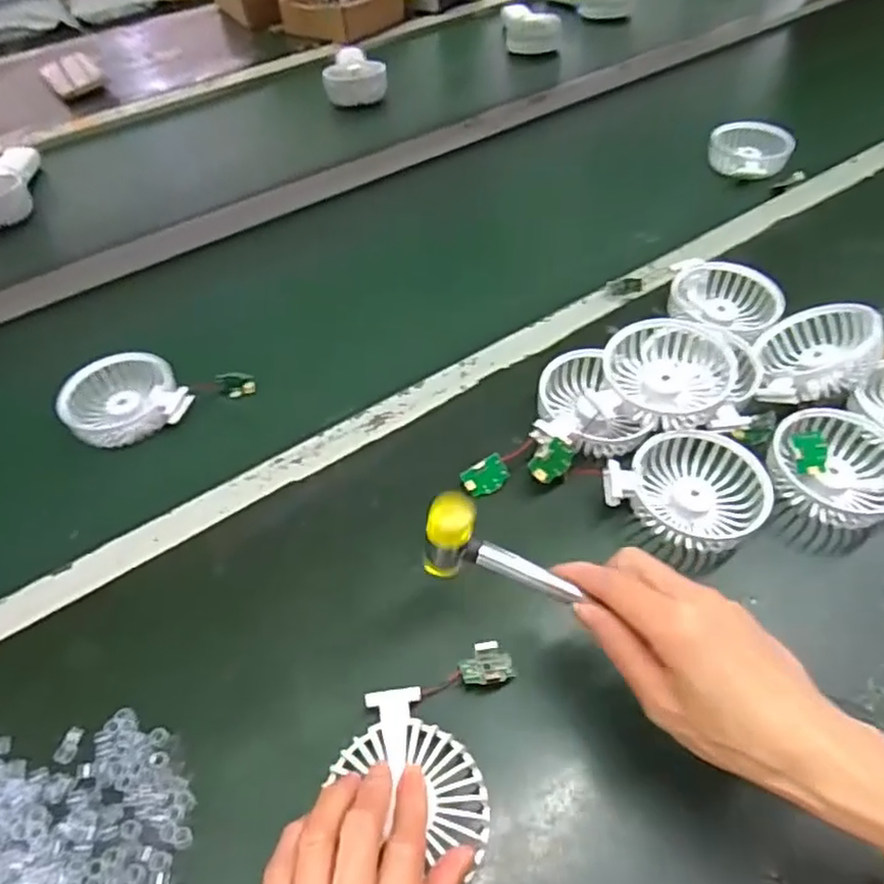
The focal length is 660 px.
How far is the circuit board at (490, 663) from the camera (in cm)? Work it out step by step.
Endpoints: (457, 667), (513, 667)
True span ≈ 3.3 cm
Span in pixels = 513 − 457 = 56 px
Depth = focal length × true span / span in pixels = 660 × 3.3 / 56 = 38.9 cm
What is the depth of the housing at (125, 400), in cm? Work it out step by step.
Endpoints: (56, 398), (194, 398)
True span ≈ 12.1 cm
Span in pixels = 194 − 56 = 138 px
Depth = focal length × true span / span in pixels = 660 × 12.1 / 138 = 57.9 cm
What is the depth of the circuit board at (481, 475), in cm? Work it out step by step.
Endpoints: (464, 491), (507, 465)
True span ≈ 3.6 cm
Span in pixels = √((507 − 464)² + (491 − 465)²) = 50 px
Depth = focal length × true span / span in pixels = 660 × 3.6 / 50 = 47.5 cm
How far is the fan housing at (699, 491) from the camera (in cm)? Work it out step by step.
Endpoints: (603, 493), (775, 494)
True span ≈ 12.2 cm
Span in pixels = √((775 − 603)² + (494 − 493)²) = 172 px
Depth = focal length × true span / span in pixels = 660 × 12.2 / 172 = 46.8 cm
